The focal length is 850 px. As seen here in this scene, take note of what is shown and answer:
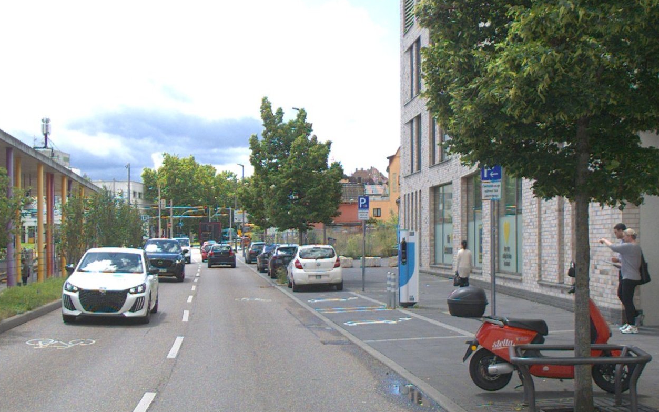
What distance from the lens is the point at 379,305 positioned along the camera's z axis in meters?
21.4

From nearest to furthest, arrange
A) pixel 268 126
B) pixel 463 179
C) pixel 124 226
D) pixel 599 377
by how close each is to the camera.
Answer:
pixel 599 377 → pixel 463 179 → pixel 268 126 → pixel 124 226

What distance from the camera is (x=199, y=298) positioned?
24847 mm

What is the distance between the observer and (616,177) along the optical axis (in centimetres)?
768

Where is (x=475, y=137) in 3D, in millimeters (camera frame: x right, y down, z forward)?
(1351, -601, 7944)

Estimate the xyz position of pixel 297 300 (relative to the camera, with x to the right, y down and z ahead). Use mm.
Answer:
(-914, 2604, 24352)

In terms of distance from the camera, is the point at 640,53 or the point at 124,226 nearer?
the point at 640,53

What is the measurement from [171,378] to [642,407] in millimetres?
5297

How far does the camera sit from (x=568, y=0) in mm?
5981

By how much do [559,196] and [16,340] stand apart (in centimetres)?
911

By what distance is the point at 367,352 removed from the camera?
12.8 metres

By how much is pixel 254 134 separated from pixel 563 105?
26.8m

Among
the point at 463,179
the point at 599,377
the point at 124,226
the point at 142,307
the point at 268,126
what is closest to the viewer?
the point at 599,377

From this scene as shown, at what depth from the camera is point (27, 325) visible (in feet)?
51.8

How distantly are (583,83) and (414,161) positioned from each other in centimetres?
3378

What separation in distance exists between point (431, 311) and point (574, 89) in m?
12.5

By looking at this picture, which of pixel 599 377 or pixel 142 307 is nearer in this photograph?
pixel 599 377

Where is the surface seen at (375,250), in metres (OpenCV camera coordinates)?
(3.03, 2.80, 56.17)

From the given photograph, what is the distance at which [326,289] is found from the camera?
2900 cm

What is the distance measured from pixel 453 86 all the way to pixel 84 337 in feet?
29.0

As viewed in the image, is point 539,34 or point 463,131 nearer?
point 539,34

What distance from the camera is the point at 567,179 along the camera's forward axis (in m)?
8.03

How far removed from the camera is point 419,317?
59.0ft
